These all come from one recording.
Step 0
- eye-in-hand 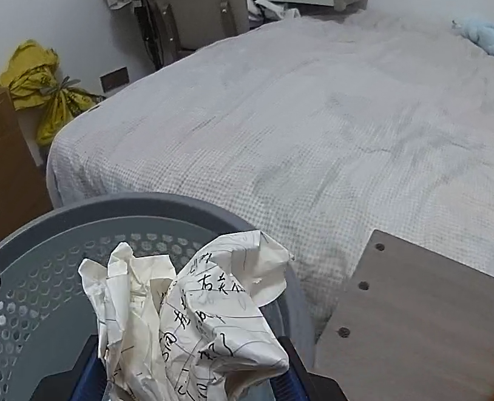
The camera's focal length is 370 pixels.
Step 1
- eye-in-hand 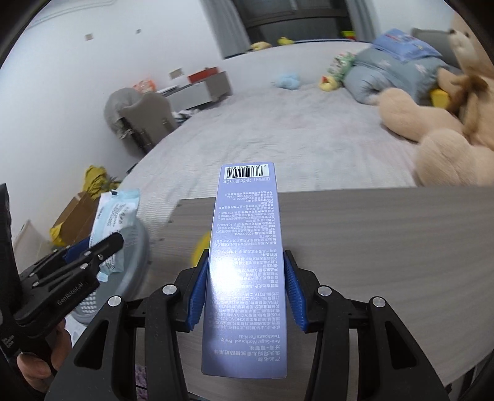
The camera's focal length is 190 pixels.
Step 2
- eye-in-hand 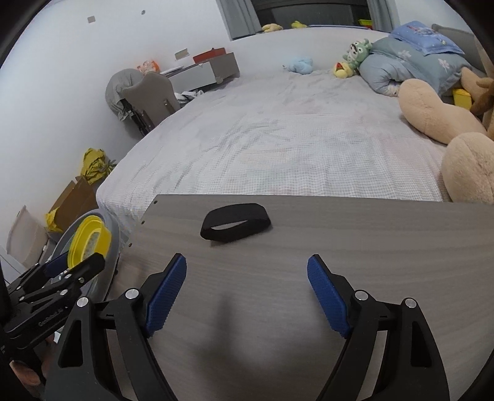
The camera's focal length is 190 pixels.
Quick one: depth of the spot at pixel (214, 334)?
About 13.9 cm from the camera.
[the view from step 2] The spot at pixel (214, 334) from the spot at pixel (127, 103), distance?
Estimated: 176.5 cm.
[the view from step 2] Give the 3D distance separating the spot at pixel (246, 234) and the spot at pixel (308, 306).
Estimated: 9.9 cm.
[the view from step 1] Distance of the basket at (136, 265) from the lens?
Approximately 25.4 cm.
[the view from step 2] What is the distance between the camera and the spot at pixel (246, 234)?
About 20.2 cm.
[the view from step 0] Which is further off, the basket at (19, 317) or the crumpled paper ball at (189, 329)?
That would be the basket.
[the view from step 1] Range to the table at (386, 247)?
18.7 cm from the camera.
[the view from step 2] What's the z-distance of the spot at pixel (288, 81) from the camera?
It's roughly 98.7 cm from the lens.
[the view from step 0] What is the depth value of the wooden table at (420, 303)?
The wooden table at (420, 303) sits about 23.8 cm away.
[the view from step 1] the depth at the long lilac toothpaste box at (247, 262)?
The camera is 10.3 cm from the long lilac toothpaste box at (247, 262).
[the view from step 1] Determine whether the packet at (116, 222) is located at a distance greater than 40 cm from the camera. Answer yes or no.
No.
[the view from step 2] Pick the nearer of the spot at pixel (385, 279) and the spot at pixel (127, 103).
The spot at pixel (385, 279), I think.
